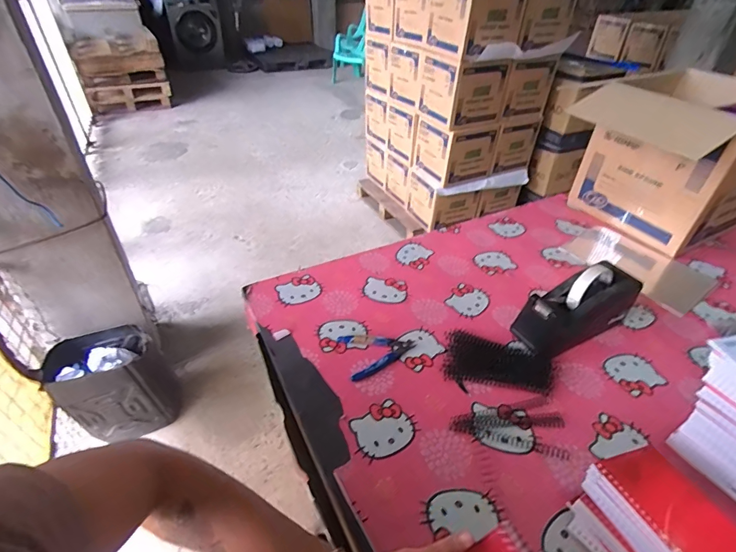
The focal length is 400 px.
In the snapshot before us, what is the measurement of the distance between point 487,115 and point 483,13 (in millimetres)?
463

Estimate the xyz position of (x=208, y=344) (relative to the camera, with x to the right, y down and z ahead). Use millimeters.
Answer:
(-722, 308, 1829)

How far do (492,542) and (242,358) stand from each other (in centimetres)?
156.6

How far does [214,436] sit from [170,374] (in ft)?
0.932

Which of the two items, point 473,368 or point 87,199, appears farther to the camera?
point 87,199

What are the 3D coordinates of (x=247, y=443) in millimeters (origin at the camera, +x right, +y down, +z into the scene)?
(-441, 613, 1480)

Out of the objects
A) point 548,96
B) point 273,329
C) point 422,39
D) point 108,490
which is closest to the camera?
point 108,490

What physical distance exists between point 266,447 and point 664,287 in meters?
1.316

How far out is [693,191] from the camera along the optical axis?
809 mm

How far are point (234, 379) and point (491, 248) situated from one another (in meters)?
1.254

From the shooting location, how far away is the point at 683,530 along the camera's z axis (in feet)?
1.285

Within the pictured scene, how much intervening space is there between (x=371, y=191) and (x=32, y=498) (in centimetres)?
278.6

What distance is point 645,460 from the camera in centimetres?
44.2

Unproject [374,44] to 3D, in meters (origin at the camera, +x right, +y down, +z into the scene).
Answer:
(0.037, -1.431, 2.503)

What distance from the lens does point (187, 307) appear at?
2.055 meters

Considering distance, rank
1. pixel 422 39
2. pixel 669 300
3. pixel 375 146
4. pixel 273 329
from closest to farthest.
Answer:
pixel 273 329
pixel 669 300
pixel 422 39
pixel 375 146

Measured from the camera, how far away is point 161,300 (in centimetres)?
213.5

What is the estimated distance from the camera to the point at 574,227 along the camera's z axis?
38.53 inches

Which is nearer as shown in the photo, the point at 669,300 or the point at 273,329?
the point at 273,329

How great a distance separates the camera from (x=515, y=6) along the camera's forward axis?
1837 mm

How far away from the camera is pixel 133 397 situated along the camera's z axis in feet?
4.365

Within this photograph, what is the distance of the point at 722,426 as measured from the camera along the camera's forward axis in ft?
1.561

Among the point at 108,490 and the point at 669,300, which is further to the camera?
the point at 669,300
